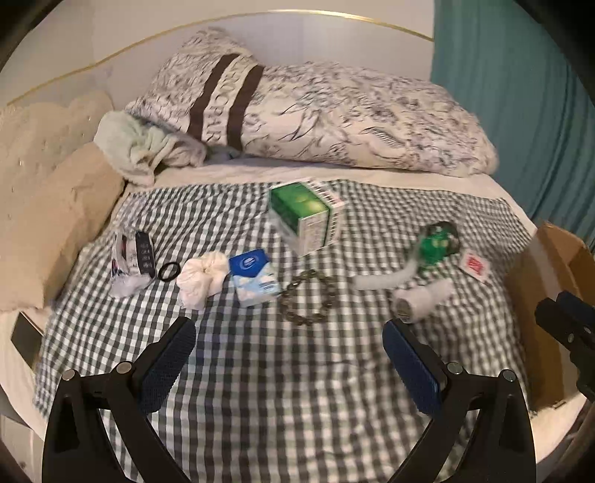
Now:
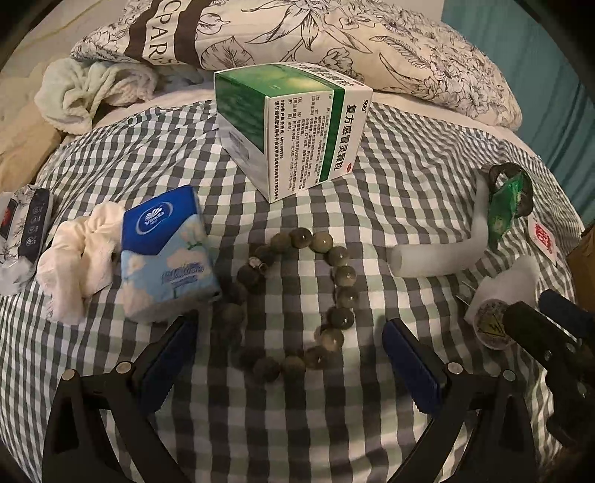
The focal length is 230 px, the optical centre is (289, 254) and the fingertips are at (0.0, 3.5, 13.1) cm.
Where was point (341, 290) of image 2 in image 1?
[329, 294]
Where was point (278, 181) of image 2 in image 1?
[303, 249]
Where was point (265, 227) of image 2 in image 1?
[297, 269]
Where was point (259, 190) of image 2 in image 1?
[292, 250]
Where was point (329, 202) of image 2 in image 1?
[325, 257]
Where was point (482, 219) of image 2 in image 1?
[413, 260]
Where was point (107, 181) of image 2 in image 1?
[198, 235]
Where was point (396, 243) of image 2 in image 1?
[356, 275]
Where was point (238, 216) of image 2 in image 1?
[284, 263]
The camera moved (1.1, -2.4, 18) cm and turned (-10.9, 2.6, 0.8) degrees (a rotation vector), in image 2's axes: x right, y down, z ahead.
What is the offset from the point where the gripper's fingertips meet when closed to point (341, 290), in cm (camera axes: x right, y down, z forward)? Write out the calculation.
In image 1: (329, 294)
Lens distortion: small
With the camera's turn undone = (329, 294) rotated by (10.9, -2.6, -0.8) degrees = (318, 249)
Parallax in y = 249 − 290 = -41 px
Pixels from centre = 249 − 254 = -5 px
Depth = (focal length × move down − pixels from centre × move ahead) / parallax = (230 × (-2.4) − (-5) × 18) / (-41) = (-552 − (-90)) / (-41) = -462 / (-41) = 11.3 cm
Right of the camera = (x − centre x) × depth / focal length = (341 − 289) × 11.3 / 230 = 2.6 cm
Down from the camera = (y − centre y) × depth / focal length = (290 − 254) × 11.3 / 230 = 1.8 cm
From the fingertips = (right, down, depth) − fingertips = (2.6, 1.8, 11.3) − (0.0, 3.5, 13.1) = (2.6, -1.7, -1.8) cm
Would closing now pinch that exact spot? no
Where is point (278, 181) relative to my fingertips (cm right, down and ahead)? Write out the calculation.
In image 1: (303, 249)
Lens distortion: too large to triangulate
Depth ≈ 13.8 cm
Right of the camera = (x − centre x) × depth / focal length = (278 − 289) × 13.8 / 230 = -0.7 cm
Down from the camera = (y − centre y) × depth / focal length = (181 − 254) × 13.8 / 230 = -4.4 cm
From the fingertips = (right, down, depth) − fingertips = (-0.7, -4.4, 13.8) − (0.0, 3.5, 13.1) = (-0.7, -7.9, 0.7) cm
Would closing now pinch that exact spot? no
